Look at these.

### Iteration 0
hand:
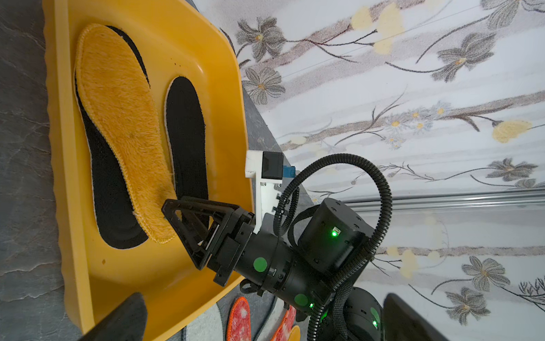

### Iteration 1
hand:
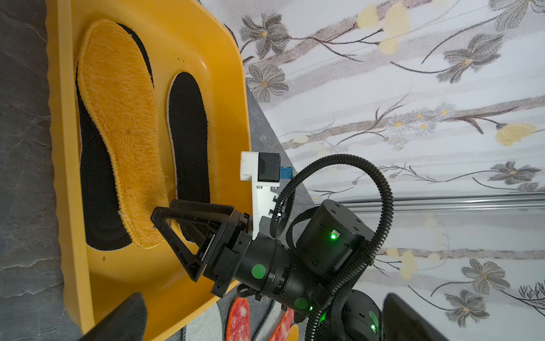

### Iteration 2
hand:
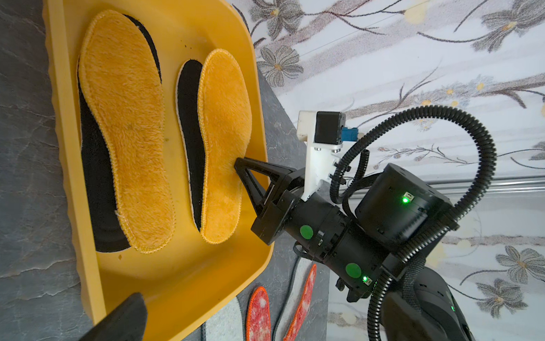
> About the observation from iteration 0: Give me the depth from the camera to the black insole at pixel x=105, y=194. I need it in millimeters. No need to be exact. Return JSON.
{"value_mm": 234}
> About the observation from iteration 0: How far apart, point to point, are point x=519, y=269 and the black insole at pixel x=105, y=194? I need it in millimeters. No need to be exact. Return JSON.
{"value_mm": 1025}
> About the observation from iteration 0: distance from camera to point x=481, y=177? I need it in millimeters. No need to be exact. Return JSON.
{"value_mm": 753}
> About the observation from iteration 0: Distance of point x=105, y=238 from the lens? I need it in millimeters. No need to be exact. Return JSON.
{"value_mm": 229}
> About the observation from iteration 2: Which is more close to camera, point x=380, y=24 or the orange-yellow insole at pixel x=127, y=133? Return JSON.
{"value": "orange-yellow insole at pixel x=127, y=133"}
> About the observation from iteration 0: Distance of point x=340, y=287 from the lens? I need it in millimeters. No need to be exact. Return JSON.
{"value_mm": 236}
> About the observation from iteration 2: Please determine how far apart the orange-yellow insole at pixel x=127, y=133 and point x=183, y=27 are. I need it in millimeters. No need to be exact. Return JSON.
{"value_mm": 175}
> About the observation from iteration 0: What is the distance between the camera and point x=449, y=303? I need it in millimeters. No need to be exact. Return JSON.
{"value_mm": 701}
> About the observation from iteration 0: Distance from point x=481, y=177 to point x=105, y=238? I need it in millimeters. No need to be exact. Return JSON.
{"value_mm": 993}
